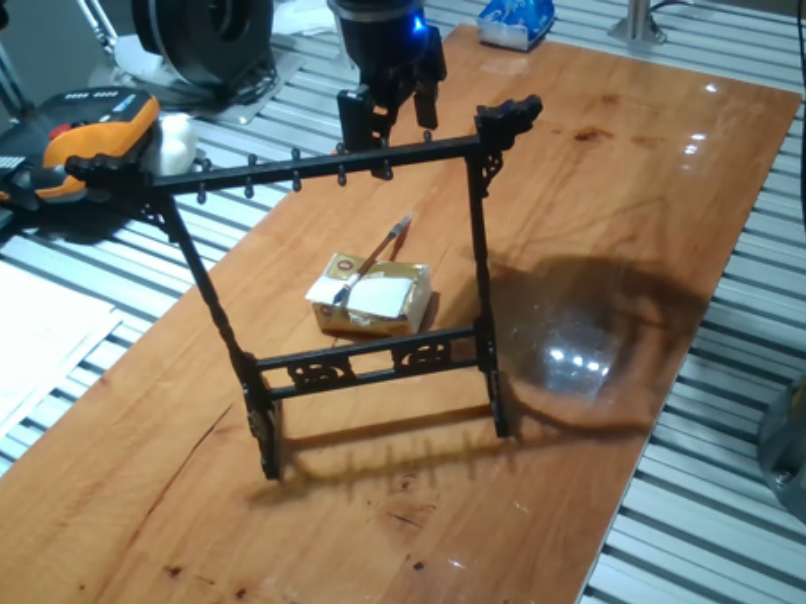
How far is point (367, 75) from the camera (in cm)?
73.6
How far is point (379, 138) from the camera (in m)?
0.767
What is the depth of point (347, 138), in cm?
75.4
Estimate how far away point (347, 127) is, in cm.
74.5
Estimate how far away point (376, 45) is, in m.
0.710
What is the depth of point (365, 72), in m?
0.734
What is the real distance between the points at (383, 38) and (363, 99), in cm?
5.4
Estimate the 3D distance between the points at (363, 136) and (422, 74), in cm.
9.7
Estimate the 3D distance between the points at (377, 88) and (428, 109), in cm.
11.0
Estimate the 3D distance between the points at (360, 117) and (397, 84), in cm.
5.2
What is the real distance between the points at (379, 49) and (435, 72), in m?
0.128
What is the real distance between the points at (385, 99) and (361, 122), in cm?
3.8
